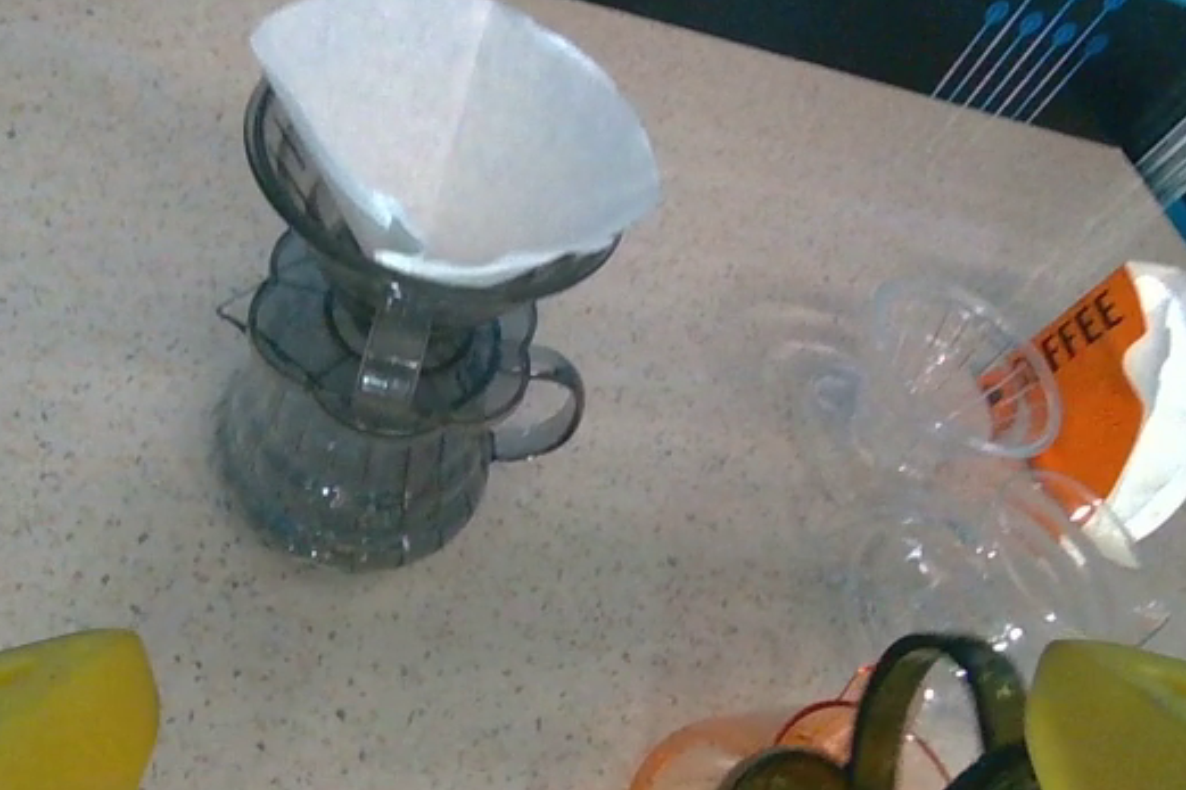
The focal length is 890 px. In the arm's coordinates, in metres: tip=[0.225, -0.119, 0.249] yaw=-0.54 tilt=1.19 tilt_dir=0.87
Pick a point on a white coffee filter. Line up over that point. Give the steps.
White coffee filter: pixel (451, 124)
Where the gripper would land: below the picture
Gap right in the picture ≈ -0.014 m
Gap up in the picture ≈ 0.198 m
Picture right, in the arm's axes = (cos(yaw), sin(yaw)) = (cos(-0.54), sin(-0.54)) = (0.858, -0.514)
Picture up, in the arm's axes = (-sin(yaw), cos(yaw)) = (0.514, 0.858)
Move = gap right * picture right + gap up * picture up = -0.014 * (0.858, -0.514) + 0.198 * (0.514, 0.858) = (0.090, 0.177) m
Target = tip + move = (0.225, -0.119) + (0.090, 0.177) = (0.315, 0.058) m
Distance to move = sqrt(0.090^2 + 0.177^2) = 0.199 m
Lined up before the move (within 0.02 m)? 0.199 >= 0.02, so no
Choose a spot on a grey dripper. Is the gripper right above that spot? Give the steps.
Grey dripper: pixel (294, 174)
Where the gripper would land: below the picture
Gap right in the picture ≈ -0.051 m
Gap up in the picture ≈ 0.136 m
Picture right, in the arm's axes = (cos(yaw), sin(yaw)) = (cos(-0.54), sin(-0.54)) = (0.858, -0.514)
Picture up, in the arm's axes = (-sin(yaw), cos(yaw)) = (0.514, 0.858)
Move = gap right * picture right + gap up * picture up = -0.051 * (0.858, -0.514) + 0.136 * (0.514, 0.858) = (0.026, 0.143) m
Target = tip + move = (0.225, -0.119) + (0.026, 0.143) = (0.251, 0.024) m
Distance to move = sqrt(0.026^2 + 0.143^2) = 0.145 m
Lined up (within 0.02 m)? 0.145 >= 0.02, so no
